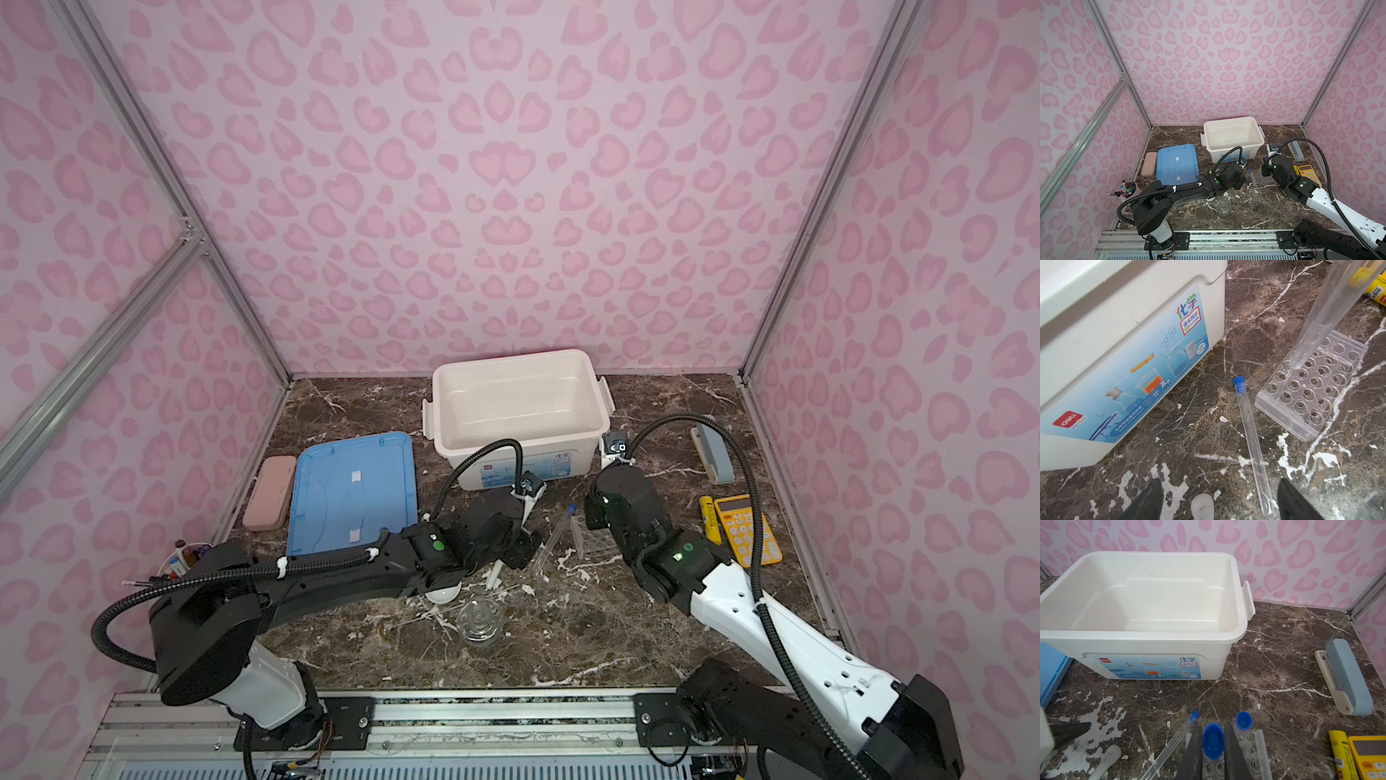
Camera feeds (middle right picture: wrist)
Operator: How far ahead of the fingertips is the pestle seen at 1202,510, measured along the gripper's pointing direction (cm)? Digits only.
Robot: 4
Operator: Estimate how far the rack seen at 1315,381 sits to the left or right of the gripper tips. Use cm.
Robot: 12 right
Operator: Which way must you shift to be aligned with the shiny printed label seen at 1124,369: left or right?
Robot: left
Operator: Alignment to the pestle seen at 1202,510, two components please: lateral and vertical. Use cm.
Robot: 2 left and 9 down
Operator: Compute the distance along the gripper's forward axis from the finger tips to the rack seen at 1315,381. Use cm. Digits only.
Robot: 12
